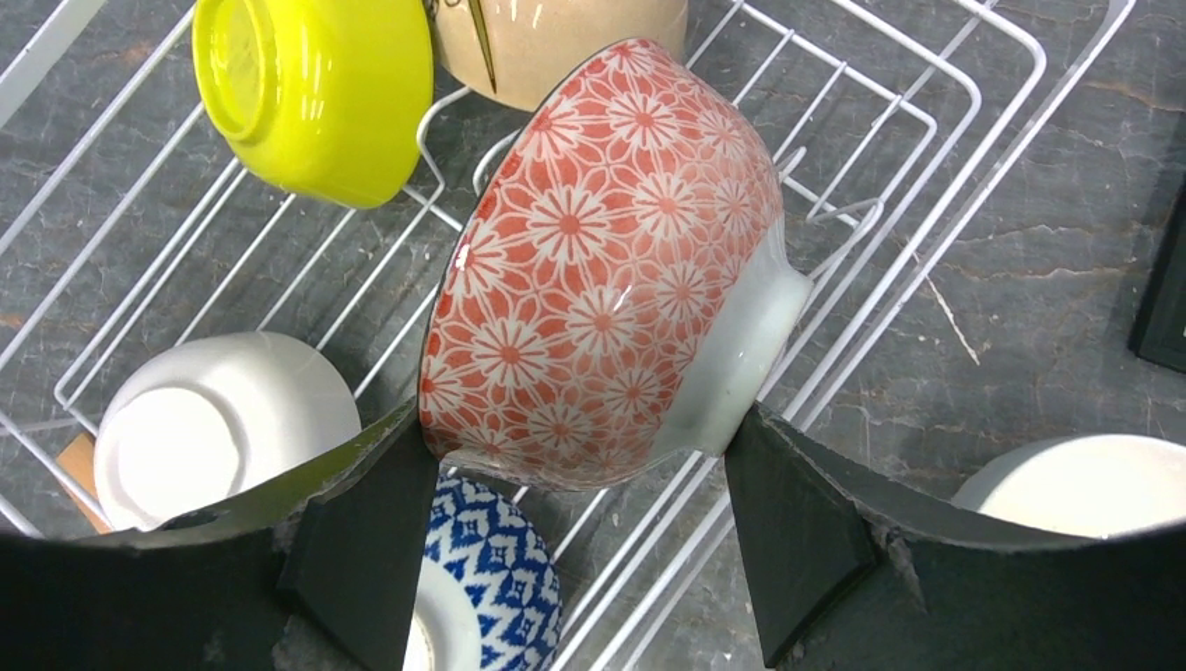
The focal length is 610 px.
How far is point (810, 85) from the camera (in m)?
0.31
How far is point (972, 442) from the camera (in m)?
0.28
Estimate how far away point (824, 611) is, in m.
0.09
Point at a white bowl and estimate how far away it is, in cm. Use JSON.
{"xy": [232, 408], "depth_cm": 23.8}
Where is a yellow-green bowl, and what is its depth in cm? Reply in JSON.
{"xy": [311, 66], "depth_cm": 21.1}
